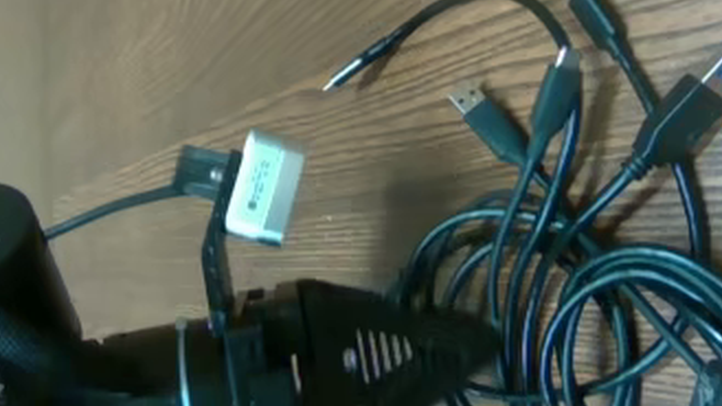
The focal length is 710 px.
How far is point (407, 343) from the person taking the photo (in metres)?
0.271

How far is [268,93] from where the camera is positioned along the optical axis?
1.526 feet

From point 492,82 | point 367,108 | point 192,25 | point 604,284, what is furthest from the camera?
point 192,25

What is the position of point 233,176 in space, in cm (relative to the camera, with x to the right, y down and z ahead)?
(-4.8, -1.0, 27.1)

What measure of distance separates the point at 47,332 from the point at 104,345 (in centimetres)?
4.0

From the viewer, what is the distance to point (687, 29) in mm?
232

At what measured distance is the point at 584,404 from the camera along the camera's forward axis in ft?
0.873

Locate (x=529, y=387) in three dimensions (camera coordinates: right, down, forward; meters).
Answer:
(0.065, 0.070, 0.283)

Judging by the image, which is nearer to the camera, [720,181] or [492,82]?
[720,181]

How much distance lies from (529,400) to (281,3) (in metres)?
0.287

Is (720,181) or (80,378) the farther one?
(80,378)

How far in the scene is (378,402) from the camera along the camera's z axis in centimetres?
26.3

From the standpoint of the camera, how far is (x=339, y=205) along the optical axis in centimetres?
40.4

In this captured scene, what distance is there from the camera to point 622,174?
0.244 m

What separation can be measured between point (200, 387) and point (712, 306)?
16.7 centimetres

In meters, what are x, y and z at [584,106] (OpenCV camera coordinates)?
(0.084, -0.037, 0.266)

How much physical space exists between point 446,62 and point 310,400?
0.534 feet

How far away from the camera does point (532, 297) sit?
0.924 ft

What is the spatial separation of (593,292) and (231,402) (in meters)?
0.130

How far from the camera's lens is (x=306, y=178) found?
432mm

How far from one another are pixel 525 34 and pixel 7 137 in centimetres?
88.5

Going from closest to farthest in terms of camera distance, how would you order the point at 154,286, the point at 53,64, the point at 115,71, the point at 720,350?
the point at 720,350
the point at 154,286
the point at 115,71
the point at 53,64

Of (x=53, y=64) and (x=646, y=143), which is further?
(x=53, y=64)
